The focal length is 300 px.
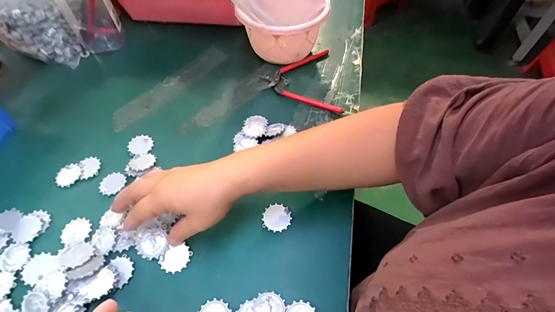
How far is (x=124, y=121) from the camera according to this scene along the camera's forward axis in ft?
1.474

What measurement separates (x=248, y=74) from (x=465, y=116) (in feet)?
1.124

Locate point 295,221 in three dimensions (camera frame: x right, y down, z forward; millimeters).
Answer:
(21, 78, 354)

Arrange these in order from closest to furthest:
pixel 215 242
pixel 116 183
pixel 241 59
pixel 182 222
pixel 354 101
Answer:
pixel 182 222 < pixel 215 242 < pixel 116 183 < pixel 354 101 < pixel 241 59

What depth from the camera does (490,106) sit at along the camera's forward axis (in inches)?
9.49

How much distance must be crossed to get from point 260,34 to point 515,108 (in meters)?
0.349

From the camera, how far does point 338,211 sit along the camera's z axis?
0.362 m

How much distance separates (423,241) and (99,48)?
0.612 m

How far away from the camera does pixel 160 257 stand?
32.7cm

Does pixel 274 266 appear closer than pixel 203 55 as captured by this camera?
Yes

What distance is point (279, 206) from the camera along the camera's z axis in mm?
364

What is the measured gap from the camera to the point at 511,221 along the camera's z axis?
0.186m

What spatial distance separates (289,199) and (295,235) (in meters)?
0.044

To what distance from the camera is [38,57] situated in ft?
1.706

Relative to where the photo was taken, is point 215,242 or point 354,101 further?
point 354,101

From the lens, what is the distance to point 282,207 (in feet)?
1.189

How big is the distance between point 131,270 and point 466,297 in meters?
0.309

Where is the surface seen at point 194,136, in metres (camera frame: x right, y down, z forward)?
(-0.120, -0.028, 0.434)

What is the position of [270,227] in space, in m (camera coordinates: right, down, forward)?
(-0.008, 0.083, 0.350)

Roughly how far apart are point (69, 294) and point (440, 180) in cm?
37.1

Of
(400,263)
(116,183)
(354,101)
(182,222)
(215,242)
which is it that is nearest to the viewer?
(400,263)

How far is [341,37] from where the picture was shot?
565 mm

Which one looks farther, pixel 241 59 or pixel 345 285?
pixel 241 59
